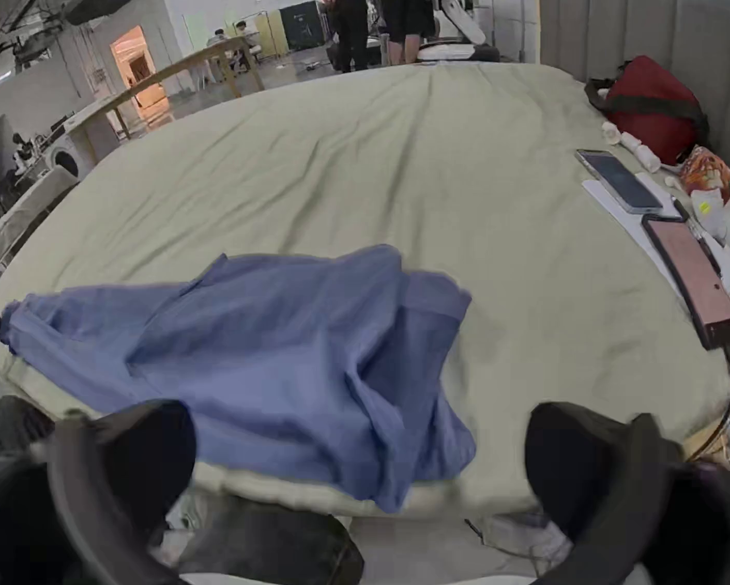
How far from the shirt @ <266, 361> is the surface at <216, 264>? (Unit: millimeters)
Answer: 135 mm.
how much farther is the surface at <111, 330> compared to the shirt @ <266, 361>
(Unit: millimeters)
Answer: 37 mm.
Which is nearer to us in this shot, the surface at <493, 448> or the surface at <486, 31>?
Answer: The surface at <493, 448>.
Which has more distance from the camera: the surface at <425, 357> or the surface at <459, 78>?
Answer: The surface at <459, 78>.
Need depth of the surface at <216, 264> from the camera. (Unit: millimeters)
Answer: 273 mm.
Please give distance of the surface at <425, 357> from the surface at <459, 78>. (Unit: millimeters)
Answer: 759 mm.
